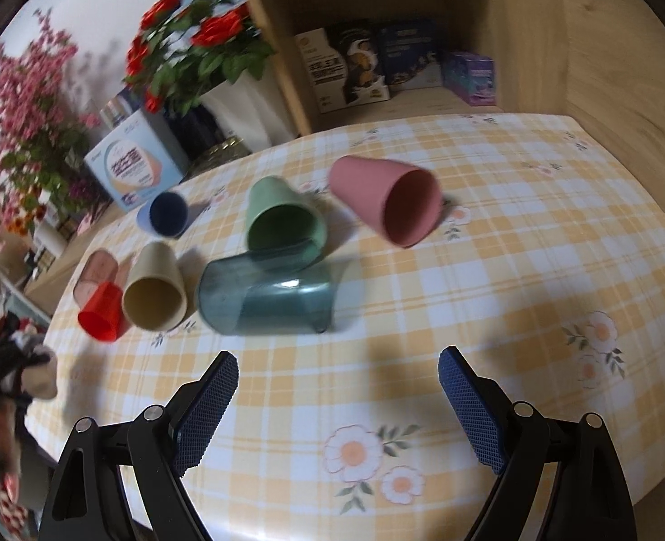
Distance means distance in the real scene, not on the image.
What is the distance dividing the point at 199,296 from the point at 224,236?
0.165 m

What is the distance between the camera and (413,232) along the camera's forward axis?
0.252 meters

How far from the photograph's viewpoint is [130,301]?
0.767 ft

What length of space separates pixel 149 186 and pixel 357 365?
0.746 metres

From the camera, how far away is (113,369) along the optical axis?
25.5 centimetres

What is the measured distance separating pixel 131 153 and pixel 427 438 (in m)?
0.819

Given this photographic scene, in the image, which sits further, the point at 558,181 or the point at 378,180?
the point at 558,181

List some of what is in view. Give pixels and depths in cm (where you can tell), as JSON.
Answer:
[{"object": "blue cup", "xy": [165, 212], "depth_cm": 36.9}, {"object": "printed carton", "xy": [133, 167], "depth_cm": 57.2}, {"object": "pink cup", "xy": [388, 199]}, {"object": "beige cup", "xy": [155, 287], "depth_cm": 28.3}, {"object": "red cup", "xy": [101, 312], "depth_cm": 26.3}, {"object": "teal transparent cup", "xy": [268, 296]}]

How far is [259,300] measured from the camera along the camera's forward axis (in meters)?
0.183

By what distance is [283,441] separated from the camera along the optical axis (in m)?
0.168

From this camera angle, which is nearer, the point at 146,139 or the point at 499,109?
the point at 499,109

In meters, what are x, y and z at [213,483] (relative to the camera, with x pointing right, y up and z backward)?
(-0.093, -0.163, -0.153)

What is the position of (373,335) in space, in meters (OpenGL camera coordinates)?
(0.030, -0.049, -0.204)

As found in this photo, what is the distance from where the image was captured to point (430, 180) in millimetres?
225

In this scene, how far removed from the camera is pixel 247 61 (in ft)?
1.042

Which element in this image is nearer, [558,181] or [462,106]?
[558,181]

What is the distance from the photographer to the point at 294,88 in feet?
1.304

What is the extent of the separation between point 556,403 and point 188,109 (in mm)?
631
